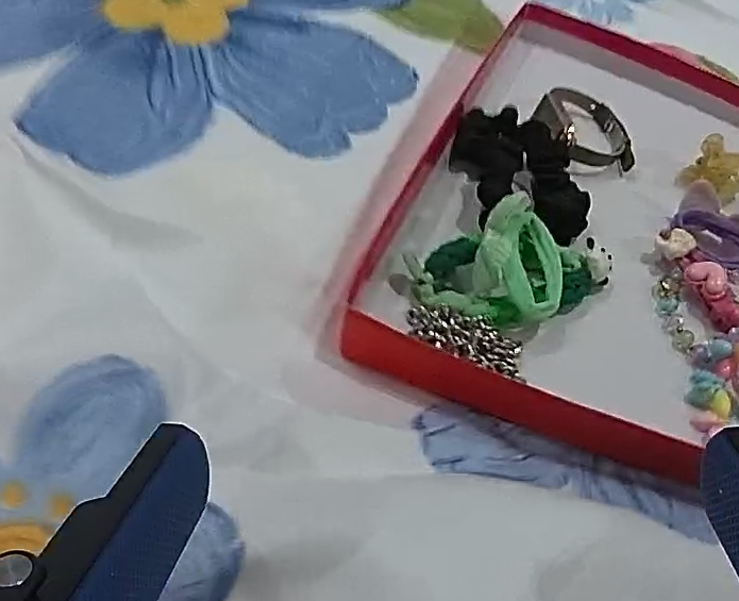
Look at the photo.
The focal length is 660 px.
Depth of the shallow red box at <591, 421> from the viewer, in cm? Number only.
20.9
Depth of the spot at <590, 389> from the viewer, in cm? Number only.
24.6
Depth of the spot at <276, 174> from the viewer, in cm? Number only.
27.4
Depth of the black scrunchie at <510, 160> from the viewer, in cm? Number only.
28.9
Depth of the spot at <557, 134> from the viewer, in cm? Number only.
31.4
Depth of the spot at <414, 111> from the viewer, in cm? Number only.
32.0
Which is nearer in depth, the spot at <54, 393> or the spot at <549, 154>?
spot at <54, 393>
What's the distance between the black scrunchie at <510, 160> and the shallow red box at <591, 421>, in cm? Number only.
13.3
